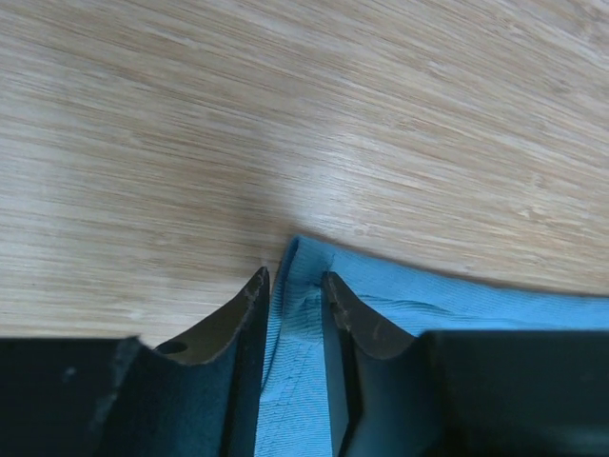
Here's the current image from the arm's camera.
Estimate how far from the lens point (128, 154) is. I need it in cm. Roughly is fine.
I'd estimate 12 centimetres.
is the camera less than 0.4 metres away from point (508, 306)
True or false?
True.
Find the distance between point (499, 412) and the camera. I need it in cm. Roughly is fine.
It's about 3 centimetres away.
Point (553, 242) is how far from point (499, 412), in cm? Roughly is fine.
That's roughly 20 centimetres.
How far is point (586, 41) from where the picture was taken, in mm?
Its depth is about 154 millimetres.
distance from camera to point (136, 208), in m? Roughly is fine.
Roughly 0.13 metres from the viewpoint.
